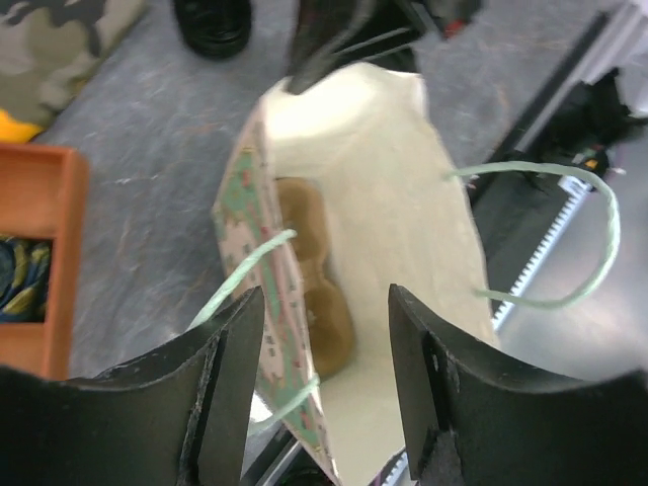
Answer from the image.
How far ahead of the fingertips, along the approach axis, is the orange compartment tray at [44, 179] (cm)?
24.1 cm.

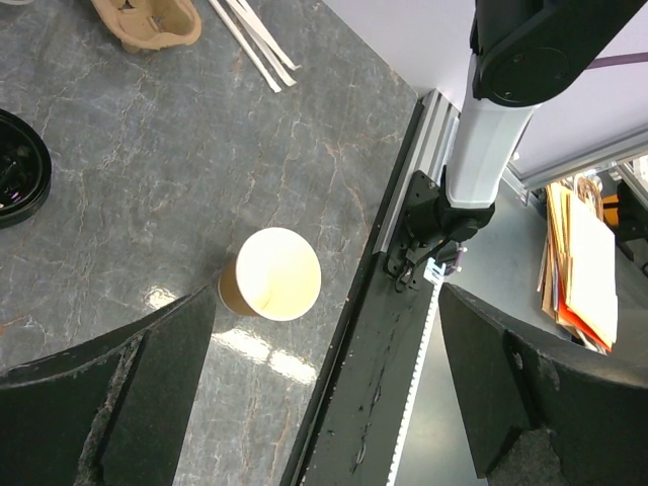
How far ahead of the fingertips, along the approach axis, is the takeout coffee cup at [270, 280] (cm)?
17.7 cm.

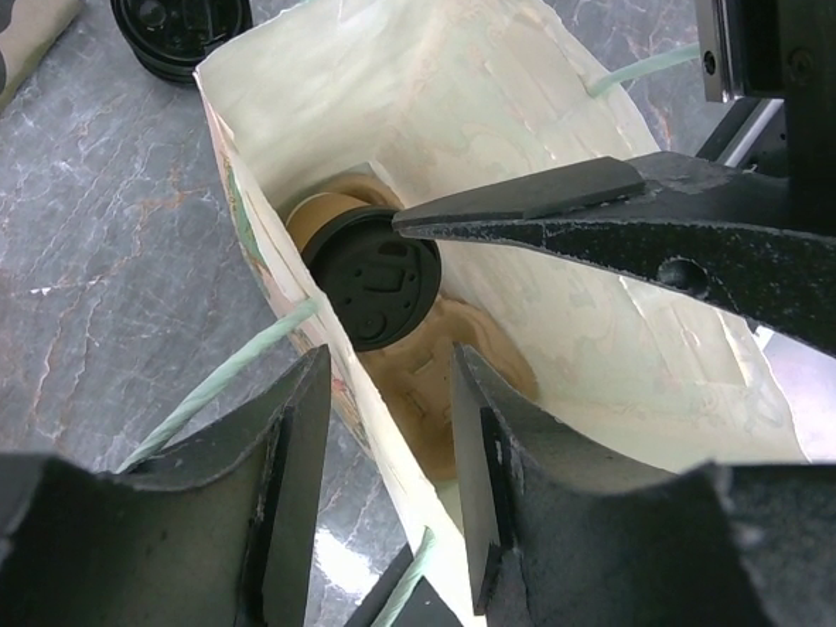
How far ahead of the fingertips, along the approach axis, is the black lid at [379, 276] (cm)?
11.6 cm.

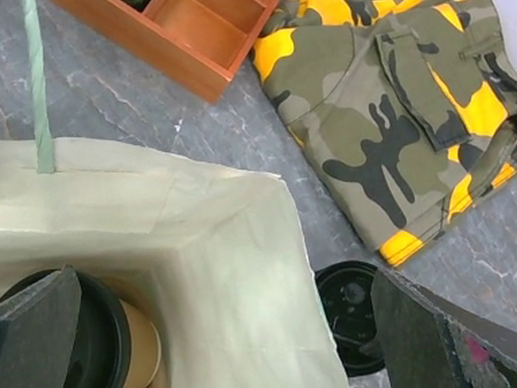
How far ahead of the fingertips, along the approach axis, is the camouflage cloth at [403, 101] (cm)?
33.1 cm.

